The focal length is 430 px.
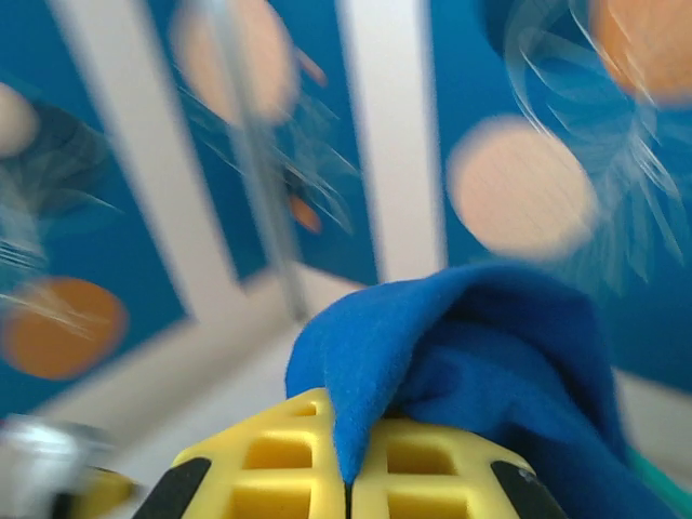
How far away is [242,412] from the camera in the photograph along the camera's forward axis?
0.759 m

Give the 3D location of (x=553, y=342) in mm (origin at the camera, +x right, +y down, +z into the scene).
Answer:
(49, 19, 98)

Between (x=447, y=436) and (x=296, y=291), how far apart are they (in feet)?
3.013

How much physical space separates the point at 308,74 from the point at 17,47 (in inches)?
15.35

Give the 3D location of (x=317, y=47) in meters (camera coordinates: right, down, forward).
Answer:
(-0.039, -0.315, 0.627)

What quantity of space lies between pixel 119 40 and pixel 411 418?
756mm

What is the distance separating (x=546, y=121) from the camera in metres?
0.457

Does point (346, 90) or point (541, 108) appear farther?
point (346, 90)

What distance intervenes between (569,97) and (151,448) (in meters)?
0.799

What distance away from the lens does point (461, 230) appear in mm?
600

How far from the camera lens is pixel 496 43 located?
0.456 metres

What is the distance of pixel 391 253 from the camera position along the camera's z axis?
0.718m

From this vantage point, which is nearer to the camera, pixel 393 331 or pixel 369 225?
pixel 393 331

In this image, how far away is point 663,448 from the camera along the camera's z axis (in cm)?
53.5

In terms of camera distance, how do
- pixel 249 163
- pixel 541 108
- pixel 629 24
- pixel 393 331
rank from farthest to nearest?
1. pixel 249 163
2. pixel 541 108
3. pixel 629 24
4. pixel 393 331

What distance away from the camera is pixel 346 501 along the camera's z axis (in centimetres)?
5.7

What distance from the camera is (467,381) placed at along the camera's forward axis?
0.077 meters

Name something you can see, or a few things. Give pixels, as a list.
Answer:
- t-shirt (454, 346)
